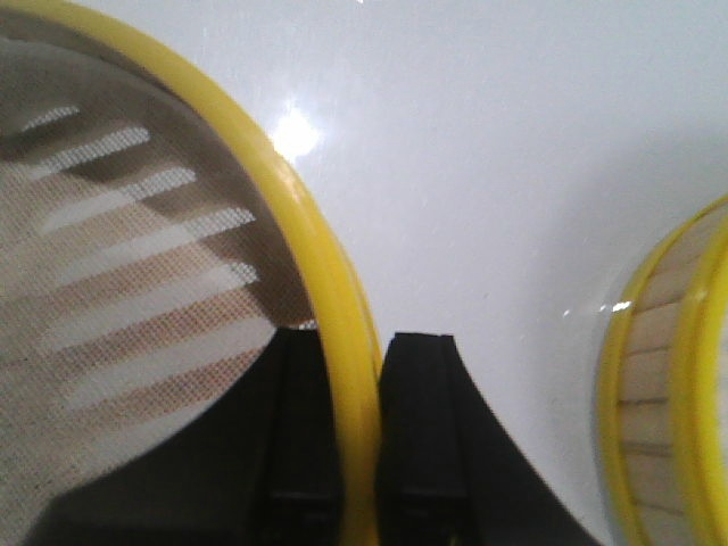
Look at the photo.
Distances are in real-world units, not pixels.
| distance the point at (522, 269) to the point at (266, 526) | 199mm |
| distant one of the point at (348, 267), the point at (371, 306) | the point at (371, 306) |
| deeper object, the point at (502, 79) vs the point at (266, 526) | the point at (502, 79) |
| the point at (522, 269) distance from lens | 250mm |
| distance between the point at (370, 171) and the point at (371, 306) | 63mm |
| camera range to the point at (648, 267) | 245mm |
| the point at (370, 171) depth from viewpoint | 258mm |
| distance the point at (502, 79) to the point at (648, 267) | 111mm |
